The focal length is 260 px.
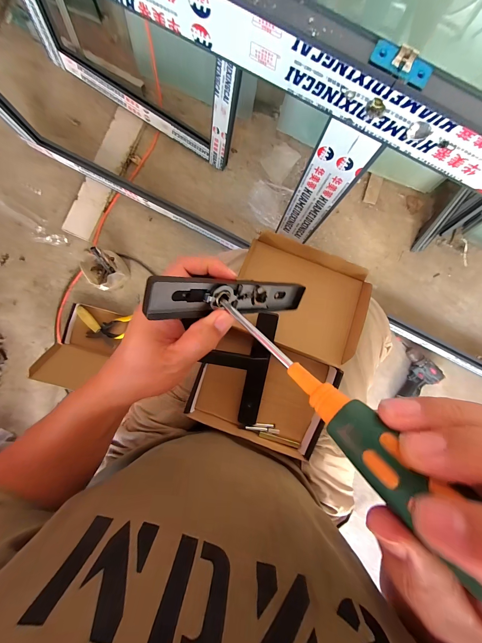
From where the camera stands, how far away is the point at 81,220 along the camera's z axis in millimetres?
887

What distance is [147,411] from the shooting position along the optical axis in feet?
1.42

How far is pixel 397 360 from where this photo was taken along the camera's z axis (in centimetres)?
93.0

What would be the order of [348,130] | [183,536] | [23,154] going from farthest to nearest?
[23,154], [348,130], [183,536]

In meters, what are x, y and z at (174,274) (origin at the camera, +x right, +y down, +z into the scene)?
(-0.055, -0.039, 0.212)

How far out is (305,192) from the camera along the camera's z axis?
43.9cm

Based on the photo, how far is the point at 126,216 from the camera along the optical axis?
35.87 inches

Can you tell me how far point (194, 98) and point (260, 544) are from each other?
1261 millimetres

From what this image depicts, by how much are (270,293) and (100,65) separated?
1147 mm

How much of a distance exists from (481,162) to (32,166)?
1206mm

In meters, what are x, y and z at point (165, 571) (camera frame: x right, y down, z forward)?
(-0.061, 0.201, 0.206)

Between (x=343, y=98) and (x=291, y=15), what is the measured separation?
0.281 ft

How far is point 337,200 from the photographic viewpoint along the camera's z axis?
0.43 meters

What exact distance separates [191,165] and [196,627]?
1.09 metres

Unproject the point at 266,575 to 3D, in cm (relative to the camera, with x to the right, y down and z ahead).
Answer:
(2.3, 23.3, 23.5)

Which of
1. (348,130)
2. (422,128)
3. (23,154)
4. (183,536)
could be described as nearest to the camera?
(183,536)

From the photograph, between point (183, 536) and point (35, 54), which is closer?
point (183, 536)

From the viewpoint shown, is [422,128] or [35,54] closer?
[422,128]

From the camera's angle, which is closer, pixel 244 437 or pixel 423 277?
pixel 244 437

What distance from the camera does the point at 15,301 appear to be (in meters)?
0.89

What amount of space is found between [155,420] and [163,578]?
0.24 m

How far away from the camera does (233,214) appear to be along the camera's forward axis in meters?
0.94

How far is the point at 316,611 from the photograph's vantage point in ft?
0.72
